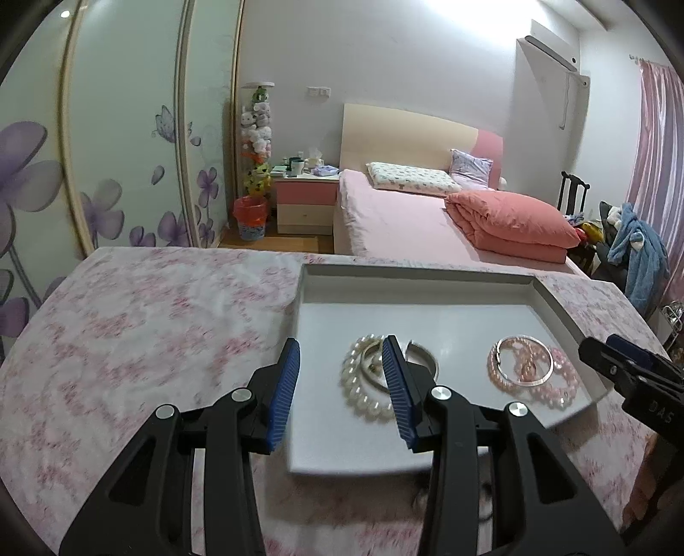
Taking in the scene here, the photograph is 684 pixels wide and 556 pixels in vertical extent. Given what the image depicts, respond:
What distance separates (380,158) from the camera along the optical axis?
1929mm

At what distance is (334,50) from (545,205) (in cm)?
183.7

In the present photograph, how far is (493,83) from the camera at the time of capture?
156.4 cm

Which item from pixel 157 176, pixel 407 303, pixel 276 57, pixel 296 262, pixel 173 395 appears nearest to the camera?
pixel 173 395

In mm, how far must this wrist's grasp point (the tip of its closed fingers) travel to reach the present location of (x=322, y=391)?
81

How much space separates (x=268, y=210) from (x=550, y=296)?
196.2cm

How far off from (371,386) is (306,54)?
223.2cm

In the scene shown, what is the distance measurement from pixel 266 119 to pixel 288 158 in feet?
1.32

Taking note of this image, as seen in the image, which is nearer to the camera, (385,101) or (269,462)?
(269,462)

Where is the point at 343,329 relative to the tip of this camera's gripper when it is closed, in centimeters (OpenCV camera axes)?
(0.3, 1.4, 11.6)

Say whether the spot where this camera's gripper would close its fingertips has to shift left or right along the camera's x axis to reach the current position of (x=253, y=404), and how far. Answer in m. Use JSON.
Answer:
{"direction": "left", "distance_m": 0.027}

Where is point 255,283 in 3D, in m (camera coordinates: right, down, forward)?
(-0.100, 0.006, 0.296)

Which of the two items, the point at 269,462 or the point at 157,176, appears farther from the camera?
the point at 157,176

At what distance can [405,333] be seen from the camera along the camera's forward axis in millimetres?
249

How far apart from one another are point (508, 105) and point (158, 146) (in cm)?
270.7

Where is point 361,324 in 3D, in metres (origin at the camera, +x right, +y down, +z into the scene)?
(0.020, 0.045, 0.255)

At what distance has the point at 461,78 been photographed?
5.186 ft

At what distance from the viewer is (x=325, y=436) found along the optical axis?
0.16 m

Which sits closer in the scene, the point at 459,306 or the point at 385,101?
the point at 459,306

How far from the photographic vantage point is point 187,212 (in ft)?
4.25

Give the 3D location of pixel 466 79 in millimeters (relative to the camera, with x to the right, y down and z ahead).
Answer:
(1069, -1685, 1577)

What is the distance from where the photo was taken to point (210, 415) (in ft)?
0.21

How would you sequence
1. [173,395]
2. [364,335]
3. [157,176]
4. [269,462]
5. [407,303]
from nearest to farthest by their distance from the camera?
[269,462]
[173,395]
[364,335]
[407,303]
[157,176]

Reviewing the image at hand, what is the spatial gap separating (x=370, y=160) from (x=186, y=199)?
4.537 ft

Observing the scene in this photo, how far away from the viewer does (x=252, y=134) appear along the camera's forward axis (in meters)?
1.65

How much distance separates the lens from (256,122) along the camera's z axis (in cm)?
161.2

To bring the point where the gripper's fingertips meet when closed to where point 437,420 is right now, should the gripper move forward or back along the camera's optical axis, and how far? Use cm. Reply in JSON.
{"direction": "back", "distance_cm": 6.3}
